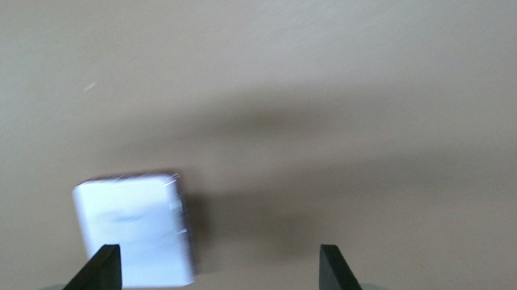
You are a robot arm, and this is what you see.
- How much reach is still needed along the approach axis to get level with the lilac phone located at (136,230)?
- 7.5 cm.
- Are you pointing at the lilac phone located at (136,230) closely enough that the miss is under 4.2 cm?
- No.
